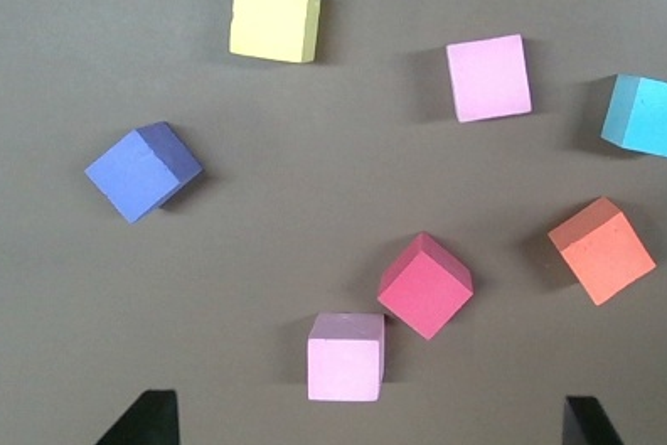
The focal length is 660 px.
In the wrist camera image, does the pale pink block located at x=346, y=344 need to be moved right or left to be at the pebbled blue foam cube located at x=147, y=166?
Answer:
left
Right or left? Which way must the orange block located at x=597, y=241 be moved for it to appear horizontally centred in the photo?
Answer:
left
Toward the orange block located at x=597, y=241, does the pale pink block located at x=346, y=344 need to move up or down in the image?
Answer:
up
